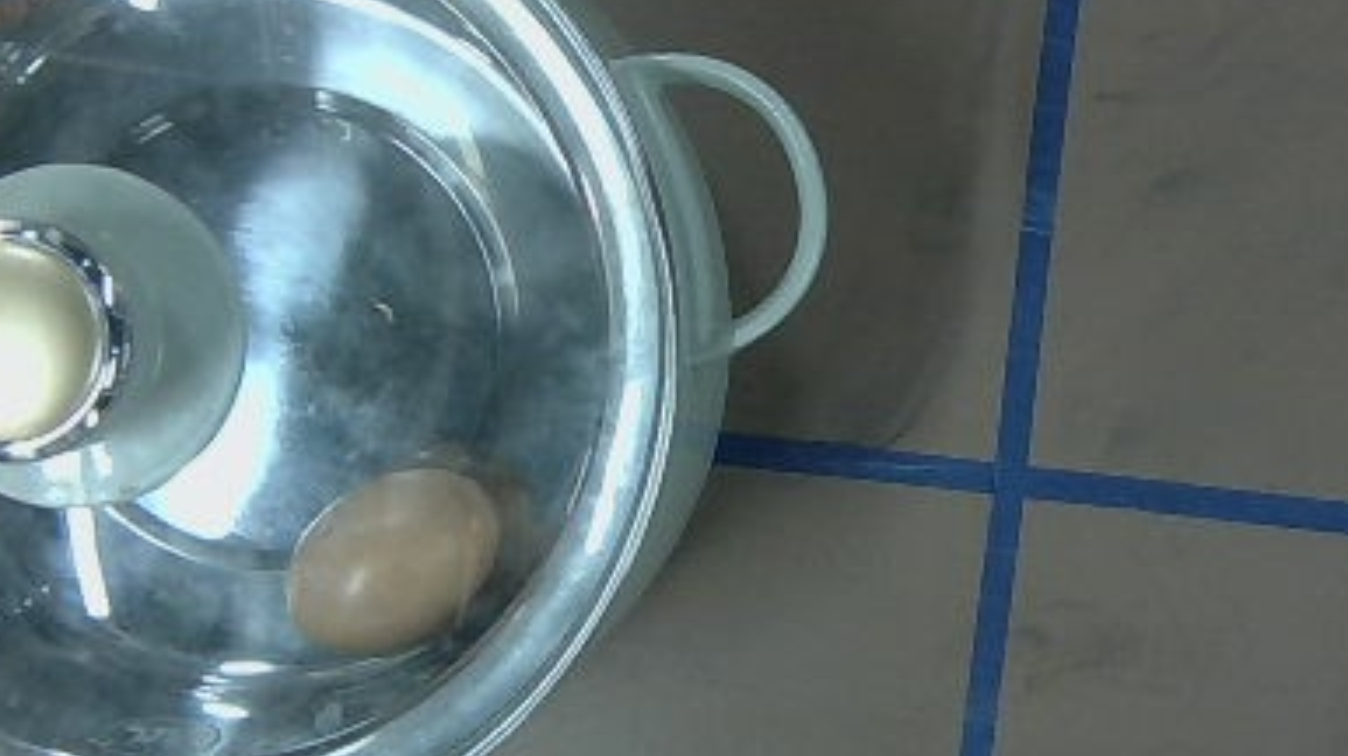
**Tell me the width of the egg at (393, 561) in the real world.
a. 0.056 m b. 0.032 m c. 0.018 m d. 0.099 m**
a

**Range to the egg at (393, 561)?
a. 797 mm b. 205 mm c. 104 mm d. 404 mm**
d

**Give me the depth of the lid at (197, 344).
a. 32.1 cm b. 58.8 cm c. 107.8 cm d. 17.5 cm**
a

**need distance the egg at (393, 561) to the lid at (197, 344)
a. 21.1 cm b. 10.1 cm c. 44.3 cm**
b

